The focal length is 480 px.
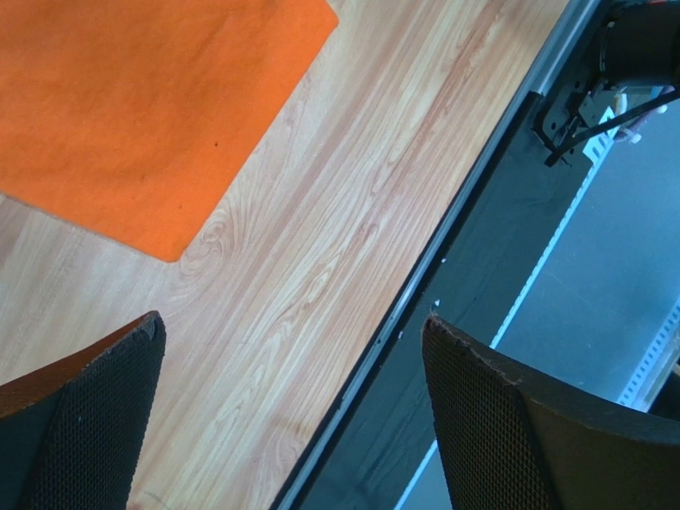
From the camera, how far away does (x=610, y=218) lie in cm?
53.7

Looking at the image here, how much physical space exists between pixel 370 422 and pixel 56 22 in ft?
1.195

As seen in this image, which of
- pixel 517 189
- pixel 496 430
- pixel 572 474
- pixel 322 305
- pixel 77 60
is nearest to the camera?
pixel 572 474

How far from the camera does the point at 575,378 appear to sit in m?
0.607

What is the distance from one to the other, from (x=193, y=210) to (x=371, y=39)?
157 mm

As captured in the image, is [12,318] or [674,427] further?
[12,318]

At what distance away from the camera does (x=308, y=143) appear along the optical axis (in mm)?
308

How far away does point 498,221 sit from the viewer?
0.435 meters

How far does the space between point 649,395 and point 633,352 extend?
0.430 ft

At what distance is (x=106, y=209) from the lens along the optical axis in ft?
0.791

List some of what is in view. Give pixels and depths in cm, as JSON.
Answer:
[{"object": "black rail", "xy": [436, 283], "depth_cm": 41.6}]

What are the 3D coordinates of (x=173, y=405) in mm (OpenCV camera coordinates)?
(-110, 99, 306)

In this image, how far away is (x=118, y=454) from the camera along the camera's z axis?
106 mm

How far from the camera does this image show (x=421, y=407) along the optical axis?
45.2 centimetres

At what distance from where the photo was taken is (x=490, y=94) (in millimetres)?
387

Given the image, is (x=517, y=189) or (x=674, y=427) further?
(x=517, y=189)

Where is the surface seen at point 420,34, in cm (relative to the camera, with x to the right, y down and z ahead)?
(5.3, -14.8, 33.3)

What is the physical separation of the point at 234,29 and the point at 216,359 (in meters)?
0.202
